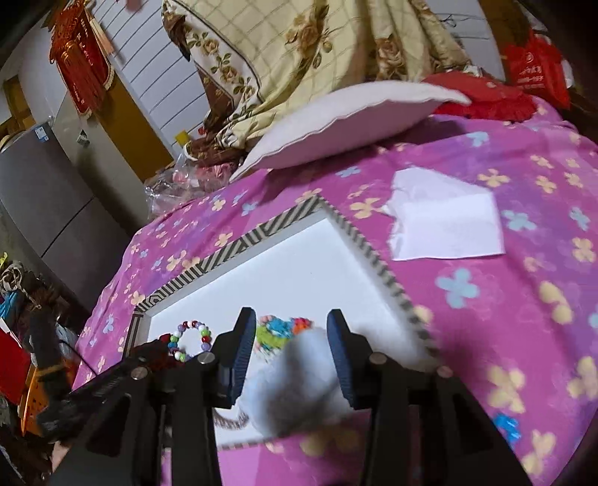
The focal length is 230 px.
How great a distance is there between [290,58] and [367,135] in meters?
0.533

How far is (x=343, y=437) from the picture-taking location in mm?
116

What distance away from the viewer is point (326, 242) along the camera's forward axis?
0.259 m

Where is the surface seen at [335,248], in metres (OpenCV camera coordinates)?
(0.051, -0.007, 0.244)

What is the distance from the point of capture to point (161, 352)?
204 mm

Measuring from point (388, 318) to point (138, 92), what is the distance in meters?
1.414

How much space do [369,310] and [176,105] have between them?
1.212 metres

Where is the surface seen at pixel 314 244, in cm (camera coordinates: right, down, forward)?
(3.0, -1.3, 26.5)

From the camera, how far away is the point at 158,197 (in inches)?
28.64

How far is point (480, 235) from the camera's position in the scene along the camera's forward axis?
0.147 m

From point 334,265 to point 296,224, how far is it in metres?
0.087

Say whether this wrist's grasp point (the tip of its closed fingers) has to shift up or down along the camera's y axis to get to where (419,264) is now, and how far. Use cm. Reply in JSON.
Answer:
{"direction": "up", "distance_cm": 2.9}

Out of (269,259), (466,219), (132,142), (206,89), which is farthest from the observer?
(132,142)

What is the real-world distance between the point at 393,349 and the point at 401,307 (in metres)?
0.032

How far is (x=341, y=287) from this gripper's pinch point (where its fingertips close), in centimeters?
9.1

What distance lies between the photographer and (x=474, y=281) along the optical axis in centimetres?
14.1

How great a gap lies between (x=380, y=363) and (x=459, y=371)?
0.316ft

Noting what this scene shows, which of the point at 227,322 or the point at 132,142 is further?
the point at 132,142

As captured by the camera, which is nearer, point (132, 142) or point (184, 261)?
point (184, 261)

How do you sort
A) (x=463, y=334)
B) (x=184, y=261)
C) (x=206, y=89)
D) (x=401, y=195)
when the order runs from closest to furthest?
(x=463, y=334) < (x=401, y=195) < (x=184, y=261) < (x=206, y=89)

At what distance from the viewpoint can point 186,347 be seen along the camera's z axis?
239 millimetres

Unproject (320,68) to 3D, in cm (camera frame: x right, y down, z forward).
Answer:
(10.3, -60.2, 55.2)

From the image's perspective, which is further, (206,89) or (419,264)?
(206,89)

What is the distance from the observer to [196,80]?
0.760 m

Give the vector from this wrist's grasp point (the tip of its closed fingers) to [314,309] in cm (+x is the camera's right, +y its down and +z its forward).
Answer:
(2.3, 1.2, 7.3)

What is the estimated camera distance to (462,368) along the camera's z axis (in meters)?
0.107

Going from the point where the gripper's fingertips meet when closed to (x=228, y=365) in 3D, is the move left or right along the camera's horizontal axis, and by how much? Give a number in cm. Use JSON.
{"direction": "left", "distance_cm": 2.3}
